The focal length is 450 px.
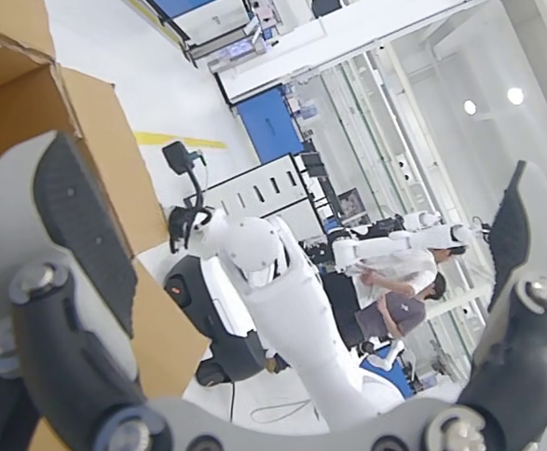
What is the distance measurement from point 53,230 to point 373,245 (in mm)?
2246

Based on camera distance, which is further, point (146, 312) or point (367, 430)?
point (146, 312)

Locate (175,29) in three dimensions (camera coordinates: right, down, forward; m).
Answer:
(-1.178, -2.323, 5.057)

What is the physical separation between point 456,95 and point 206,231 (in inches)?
273.98

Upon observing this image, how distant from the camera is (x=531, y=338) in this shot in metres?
0.076

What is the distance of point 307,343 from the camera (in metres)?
0.586

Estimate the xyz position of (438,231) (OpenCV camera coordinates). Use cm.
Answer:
(81.7, 3.2, 219.9)

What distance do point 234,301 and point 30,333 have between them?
239.7 cm

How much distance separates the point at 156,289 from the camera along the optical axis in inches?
19.84

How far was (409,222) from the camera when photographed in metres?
2.522

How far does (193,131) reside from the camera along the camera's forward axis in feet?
14.500

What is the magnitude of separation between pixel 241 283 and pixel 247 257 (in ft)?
0.117

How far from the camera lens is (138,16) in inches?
160.14

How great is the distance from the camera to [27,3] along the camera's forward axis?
42.7 centimetres

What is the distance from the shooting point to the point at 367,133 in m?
7.255

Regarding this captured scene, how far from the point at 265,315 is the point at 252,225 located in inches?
4.97

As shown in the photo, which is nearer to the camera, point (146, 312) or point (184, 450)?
point (184, 450)

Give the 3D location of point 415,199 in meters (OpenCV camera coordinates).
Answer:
(2.288, -0.404, 7.116)

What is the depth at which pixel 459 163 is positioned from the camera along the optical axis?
6.915m

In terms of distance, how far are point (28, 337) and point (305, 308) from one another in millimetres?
538
